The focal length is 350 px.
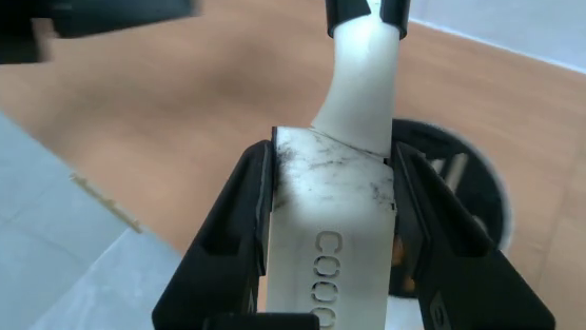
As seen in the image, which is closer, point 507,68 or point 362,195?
point 362,195

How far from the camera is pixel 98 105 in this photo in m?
0.69

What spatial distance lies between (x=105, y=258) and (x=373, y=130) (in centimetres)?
146.6

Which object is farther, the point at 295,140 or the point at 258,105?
the point at 258,105

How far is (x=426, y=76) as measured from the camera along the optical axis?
2.025 ft

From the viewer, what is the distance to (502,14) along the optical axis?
0.55 m

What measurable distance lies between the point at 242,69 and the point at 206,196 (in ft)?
0.97

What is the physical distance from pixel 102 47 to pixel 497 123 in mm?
846

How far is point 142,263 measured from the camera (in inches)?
51.16

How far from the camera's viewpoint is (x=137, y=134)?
624 mm

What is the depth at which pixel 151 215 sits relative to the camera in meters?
0.52

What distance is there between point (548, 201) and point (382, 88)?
0.46 metres

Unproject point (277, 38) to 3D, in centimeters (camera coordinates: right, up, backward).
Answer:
(-3.3, 27.4, -74.1)

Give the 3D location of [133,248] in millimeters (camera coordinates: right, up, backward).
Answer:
(-613, -320, -1338)

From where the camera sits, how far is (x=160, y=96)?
676 millimetres

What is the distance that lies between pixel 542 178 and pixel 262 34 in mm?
596

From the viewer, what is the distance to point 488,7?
0.56 meters

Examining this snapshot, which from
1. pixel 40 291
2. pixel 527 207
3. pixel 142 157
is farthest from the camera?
pixel 40 291

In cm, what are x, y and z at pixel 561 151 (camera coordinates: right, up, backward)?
(39.7, 2.0, -48.8)

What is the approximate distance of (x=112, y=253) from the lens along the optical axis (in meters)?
1.34

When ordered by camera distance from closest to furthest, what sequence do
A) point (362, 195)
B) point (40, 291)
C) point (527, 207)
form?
1. point (362, 195)
2. point (527, 207)
3. point (40, 291)

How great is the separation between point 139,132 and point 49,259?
0.81m

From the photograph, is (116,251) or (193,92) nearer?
(193,92)
